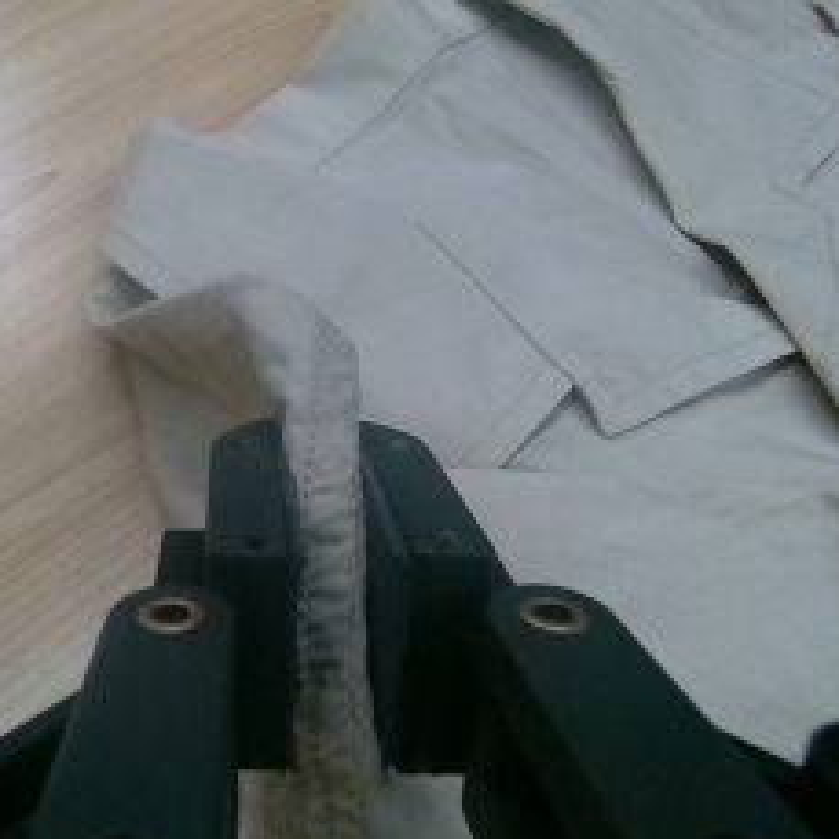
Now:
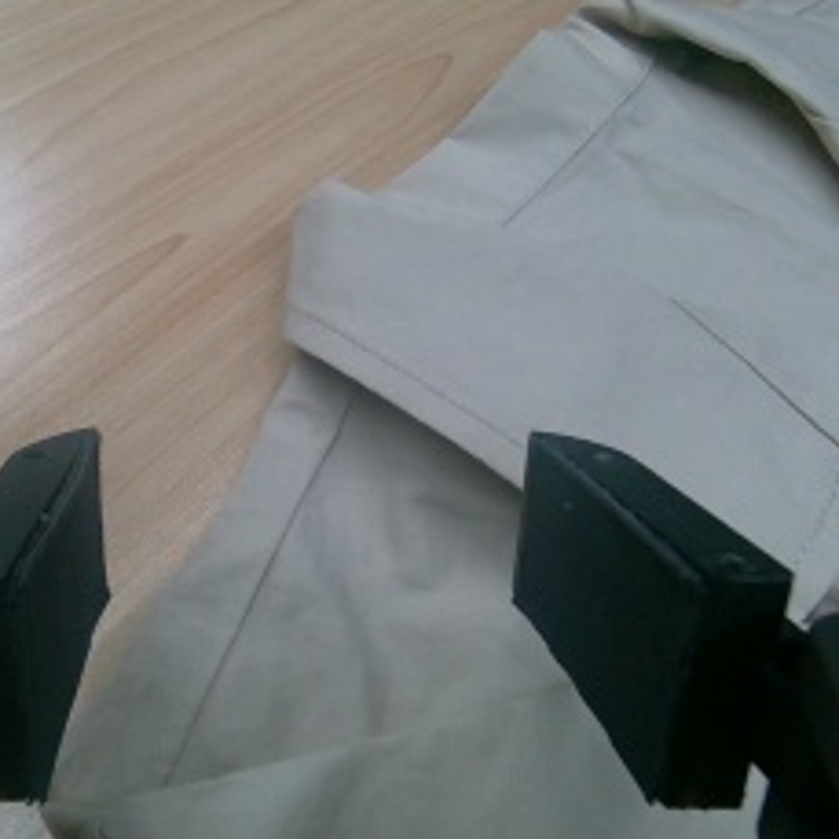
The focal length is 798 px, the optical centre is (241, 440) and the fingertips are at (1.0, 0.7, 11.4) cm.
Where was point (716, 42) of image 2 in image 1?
[531, 6]
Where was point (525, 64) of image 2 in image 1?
[356, 14]
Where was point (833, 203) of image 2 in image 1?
[619, 154]
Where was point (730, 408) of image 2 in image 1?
[450, 317]
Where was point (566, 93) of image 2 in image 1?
[389, 41]
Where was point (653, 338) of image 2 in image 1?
[392, 255]
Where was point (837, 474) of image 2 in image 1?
[534, 375]
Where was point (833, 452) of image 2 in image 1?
[535, 357]
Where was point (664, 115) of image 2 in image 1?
[483, 66]
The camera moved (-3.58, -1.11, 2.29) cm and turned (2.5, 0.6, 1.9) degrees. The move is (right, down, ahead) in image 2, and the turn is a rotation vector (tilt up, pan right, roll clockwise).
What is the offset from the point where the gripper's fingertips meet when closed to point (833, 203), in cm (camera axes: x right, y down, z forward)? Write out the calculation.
In image 1: (619, 154)
Lens distortion: small
Without the rotation = (619, 154) rotated by (-2.5, -0.6, -1.9) degrees = (594, 182)
Parallax in x = 594 − 833 = -239 px
Pixels from centre = 594 − 241 = 353 px
Depth = (focal length × move right − pixels from centre × move ahead) ÷ parallax = (798 × (-3.58) − 353 × 2.29) ÷ (-239) = (-2856.84 − 808.37) ÷ (-239) = -3665.21 ÷ (-239) = 15.3 cm
Right of the camera ≈ 11.5 cm
Down from the camera ≈ -4.6 cm
From the fingertips = (right, down, depth) − fingertips = (11.5, -4.6, 15.3) − (1.0, 0.7, 11.4) = (10.5, -5.3, 3.9) cm
Would the fingertips close on that exact spot? no
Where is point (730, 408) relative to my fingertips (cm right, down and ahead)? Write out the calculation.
In image 1: (450, 317)
Lens distortion: small
Without the rotation = (450, 317) rotated by (-2.5, -0.6, -1.9) degrees = (436, 346)
Parallax in x = 436 − 730 = -294 px
Pixels from centre = 436 − 241 = 195 px
Depth = (focal length × move right − pixels from centre × move ahead) ÷ parallax = (798 × (-3.58) − 195 × 2.29) ÷ (-294) = (-2856.84 − 446.55) ÷ (-294) = -3303.39 ÷ (-294) = 11.2 cm
Right of the camera = (x − centre x) × depth ÷ focal length = (730 − 241) × 11.2 ÷ 798 = 6.9 cm
Down from the camera = (y − centre y) × depth ÷ focal length = (408 − 440) × 11.2 ÷ 798 = -0.4 cm
From the fingertips = (right, down, depth) − fingertips = (6.9, -0.4, 11.2) − (1.0, 0.7, 11.4) = (5.9, -1.1, -0.2) cm
Would the fingertips close on that exact spot? no
